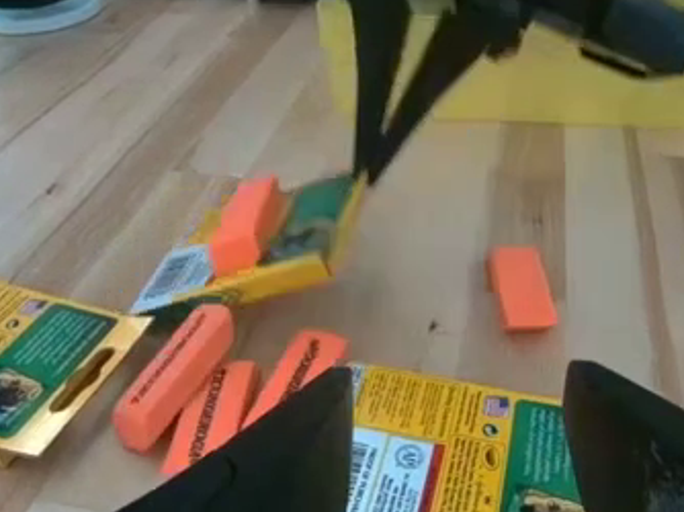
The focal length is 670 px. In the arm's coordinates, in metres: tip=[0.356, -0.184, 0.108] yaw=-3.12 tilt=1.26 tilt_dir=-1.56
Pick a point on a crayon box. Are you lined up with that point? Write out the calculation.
Crayon box: pixel (259, 259)
Spot straight below the gripper: below the image
Gap right in the image ≈ -0.068 m
Gap up in the image ≈ 0.143 m
Image right, in the arm's axes = (cos(yaw), sin(yaw)) = (cos(-3.12), sin(-3.12)) = (-1.000, -0.022)
Image up, in the arm's axes = (-sin(yaw), cos(yaw)) = (0.022, -1.000)
Move = gap right × image right + gap up × image up = -0.068 × (-1.000, -0.022) + 0.143 × (0.022, -1.000) = (0.071, -0.142) m
Target = tip + move = (0.356, -0.184) + (0.071, -0.142) = (0.427, -0.326) m
Length of the move = √(0.071² + (-0.142)²) = 0.159 m
Lined up (within 0.02 m)? 0.159 ≥ 0.02, so no
